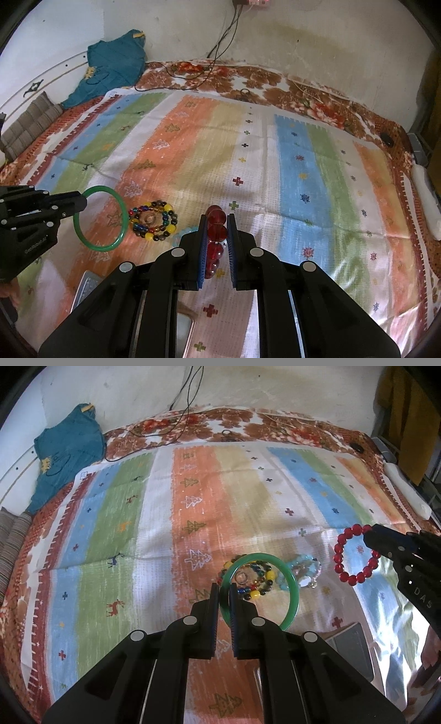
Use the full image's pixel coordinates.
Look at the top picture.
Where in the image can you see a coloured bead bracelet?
(165, 230)

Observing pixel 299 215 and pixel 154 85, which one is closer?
pixel 299 215

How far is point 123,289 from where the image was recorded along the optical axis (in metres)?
0.047

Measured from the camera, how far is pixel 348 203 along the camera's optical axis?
307mm

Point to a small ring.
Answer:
[150,219]

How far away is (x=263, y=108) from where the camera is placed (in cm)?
53.7

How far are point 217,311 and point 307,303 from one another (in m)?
0.185

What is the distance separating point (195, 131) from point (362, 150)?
0.604 metres

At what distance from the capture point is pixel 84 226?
0.221m

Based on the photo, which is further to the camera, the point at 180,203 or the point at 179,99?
the point at 179,99

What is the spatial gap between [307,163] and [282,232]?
0.689 ft

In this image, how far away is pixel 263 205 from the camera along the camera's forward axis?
282mm

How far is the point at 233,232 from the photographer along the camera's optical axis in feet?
0.313

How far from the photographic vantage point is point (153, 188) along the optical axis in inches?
11.60

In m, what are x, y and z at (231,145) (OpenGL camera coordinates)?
(0.025, 0.079, -0.385)

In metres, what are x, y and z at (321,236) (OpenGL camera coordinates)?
(0.180, -0.101, -0.252)

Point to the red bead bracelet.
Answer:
(216, 232)

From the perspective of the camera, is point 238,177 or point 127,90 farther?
point 127,90

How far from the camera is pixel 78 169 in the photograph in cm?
29.5

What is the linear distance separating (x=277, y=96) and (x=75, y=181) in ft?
2.380
